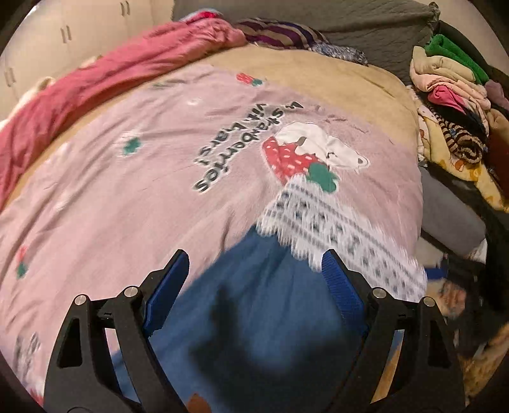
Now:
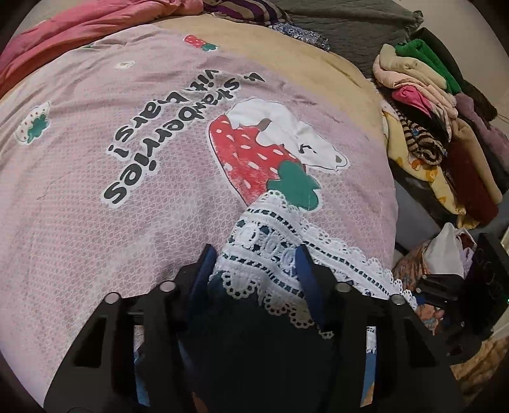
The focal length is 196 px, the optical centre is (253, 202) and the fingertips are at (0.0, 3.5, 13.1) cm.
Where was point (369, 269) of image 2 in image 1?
[372, 233]
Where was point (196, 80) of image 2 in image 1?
[251, 112]
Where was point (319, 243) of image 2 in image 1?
[334, 207]
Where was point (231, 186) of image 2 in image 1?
[276, 179]
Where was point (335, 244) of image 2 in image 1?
[346, 210]
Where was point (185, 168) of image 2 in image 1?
[247, 169]
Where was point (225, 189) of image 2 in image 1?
[272, 180]
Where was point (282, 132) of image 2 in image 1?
[315, 145]
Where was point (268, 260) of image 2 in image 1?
[291, 213]
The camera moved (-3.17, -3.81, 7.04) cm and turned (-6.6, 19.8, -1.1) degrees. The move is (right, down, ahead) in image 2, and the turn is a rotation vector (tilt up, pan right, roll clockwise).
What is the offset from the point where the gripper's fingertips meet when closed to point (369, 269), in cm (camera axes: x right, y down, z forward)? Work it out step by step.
In image 1: (372, 233)
Lens distortion: large, but it mostly cancels out here
Without the rotation = (372, 233) rotated by (6.6, -19.8, 1.1) degrees = (292, 209)
Shift in x = 292 − 369 = -77 px
Pixels from centre = 292 − 253 = 39 px
Depth = (focal length × move right − pixels from centre × move ahead) ÷ shift = (196 × (-3.17) − 39 × 7.04) ÷ (-77) = (-621.32 − 274.56) ÷ (-77) = -895.88 ÷ (-77) = 11.6 cm
Right of the camera ≈ 8.2 cm
Down from the camera ≈ 4.8 cm
Offset = (right, down, depth) − fingertips = (8.2, 4.8, 11.6) − (0.0, 3.5, 13.1) = (8.2, 1.3, -1.5) cm
Would closing now pinch that exact spot? no
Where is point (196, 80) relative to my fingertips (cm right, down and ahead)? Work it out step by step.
In image 1: (251, 112)
Lens distortion: too large to triangulate
Depth ≈ 18.8 cm
Right of the camera ≈ -6.6 cm
Down from the camera ≈ -14.1 cm
Offset = (right, down, depth) − fingertips = (-6.6, -14.1, 18.8) − (0.0, 3.5, 13.1) = (-6.6, -17.6, 5.7) cm
Would closing now pinch that exact spot? no
